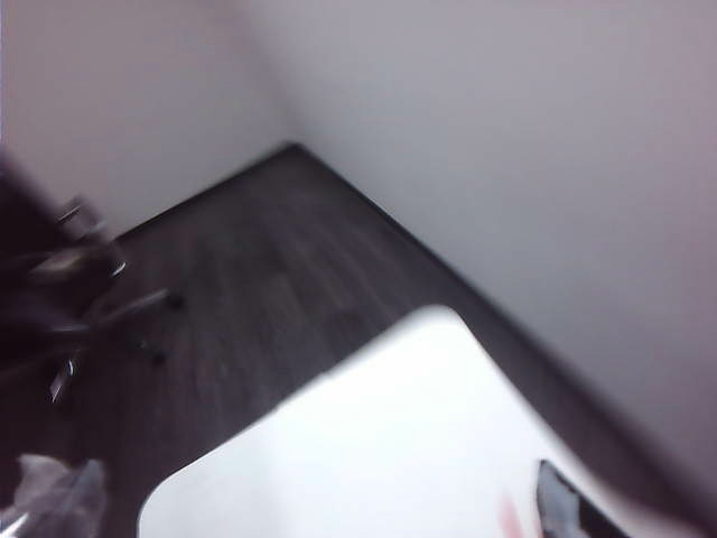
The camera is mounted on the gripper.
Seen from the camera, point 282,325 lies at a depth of 1844 millimeters.
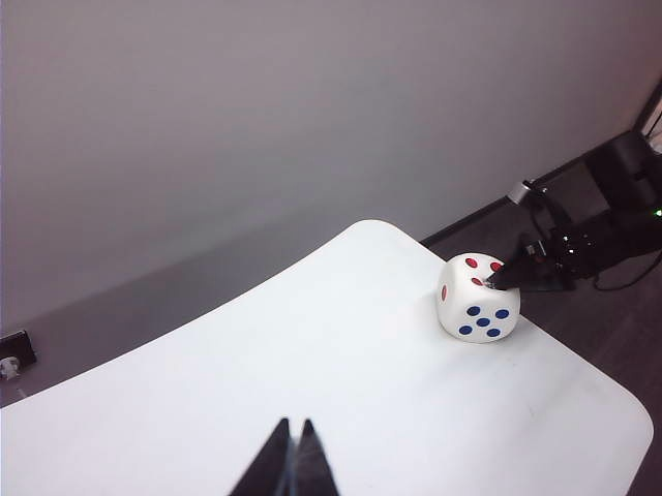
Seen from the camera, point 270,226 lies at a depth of 1090 millimeters.
